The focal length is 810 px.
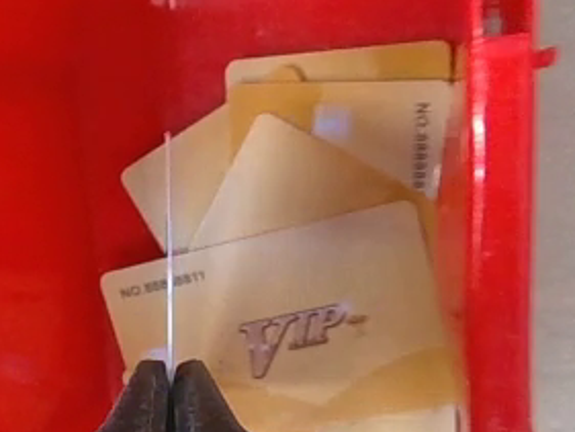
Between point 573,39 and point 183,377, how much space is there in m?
0.130

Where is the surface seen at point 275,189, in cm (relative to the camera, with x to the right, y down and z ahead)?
(-0.4, -0.6, 20.6)

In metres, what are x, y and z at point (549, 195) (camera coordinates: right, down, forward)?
(0.063, -0.004, 0.208)

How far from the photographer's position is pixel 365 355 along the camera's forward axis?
209 millimetres

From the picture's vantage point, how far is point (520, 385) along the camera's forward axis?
14.0 cm

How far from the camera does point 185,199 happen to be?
0.212 m

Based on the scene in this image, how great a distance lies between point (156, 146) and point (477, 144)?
0.105 metres

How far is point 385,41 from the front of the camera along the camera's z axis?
20.4cm

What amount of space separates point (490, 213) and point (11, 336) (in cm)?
10.9

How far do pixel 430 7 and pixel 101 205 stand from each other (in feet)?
0.321

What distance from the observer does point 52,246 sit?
19.9cm

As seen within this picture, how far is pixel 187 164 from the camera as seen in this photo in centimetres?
21.1

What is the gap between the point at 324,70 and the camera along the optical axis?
8.02 inches

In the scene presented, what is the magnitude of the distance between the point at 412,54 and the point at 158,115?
0.217 ft

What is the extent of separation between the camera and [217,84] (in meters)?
0.212

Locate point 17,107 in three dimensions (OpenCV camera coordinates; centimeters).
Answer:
(-6.4, -2.6, 18.6)

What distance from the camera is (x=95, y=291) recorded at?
0.219 m

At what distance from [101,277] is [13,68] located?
0.212 feet
